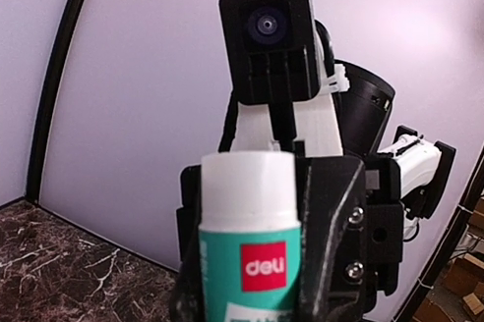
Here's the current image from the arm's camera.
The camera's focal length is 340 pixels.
<question>For my lab report, what is the width of the cap seen at (249, 187) in centimetres?</question>
<answer>2.0</answer>
<question>what depth is the cap seen at (249, 187) at
(Unit: centimetres)</question>
<answer>6.6</answer>
